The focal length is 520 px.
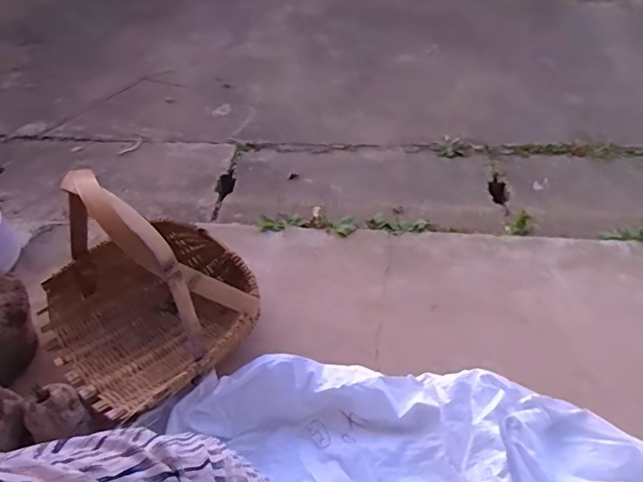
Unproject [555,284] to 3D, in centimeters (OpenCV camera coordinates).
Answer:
(53.2, 10.0, 122.5)

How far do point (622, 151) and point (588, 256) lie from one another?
0.597m

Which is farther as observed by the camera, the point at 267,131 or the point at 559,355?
the point at 267,131

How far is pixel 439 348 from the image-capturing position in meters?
1.121

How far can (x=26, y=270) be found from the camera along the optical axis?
1.311 metres

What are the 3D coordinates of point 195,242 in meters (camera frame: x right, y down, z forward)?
(-0.291, 0.004, 1.178)

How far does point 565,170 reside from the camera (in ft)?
5.356

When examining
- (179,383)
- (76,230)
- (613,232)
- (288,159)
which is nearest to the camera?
(179,383)

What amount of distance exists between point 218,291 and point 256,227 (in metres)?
0.508

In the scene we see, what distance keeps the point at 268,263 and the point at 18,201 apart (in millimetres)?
812

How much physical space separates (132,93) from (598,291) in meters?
1.681

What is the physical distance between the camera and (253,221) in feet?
4.749

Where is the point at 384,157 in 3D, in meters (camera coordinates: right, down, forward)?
(0.200, -0.269, 1.693)

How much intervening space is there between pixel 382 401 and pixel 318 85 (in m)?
1.301

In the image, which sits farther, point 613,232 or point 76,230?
point 613,232

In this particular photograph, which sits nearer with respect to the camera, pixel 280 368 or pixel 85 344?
pixel 280 368

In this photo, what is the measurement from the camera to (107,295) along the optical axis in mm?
1136

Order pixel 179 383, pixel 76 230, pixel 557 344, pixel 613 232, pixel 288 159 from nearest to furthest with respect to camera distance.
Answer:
pixel 179 383 < pixel 76 230 < pixel 557 344 < pixel 613 232 < pixel 288 159

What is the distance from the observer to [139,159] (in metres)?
1.677

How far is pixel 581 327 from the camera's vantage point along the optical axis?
44.63 inches

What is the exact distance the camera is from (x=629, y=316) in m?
1.149

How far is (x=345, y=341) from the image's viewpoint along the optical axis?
1129mm

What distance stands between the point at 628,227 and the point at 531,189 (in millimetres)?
266
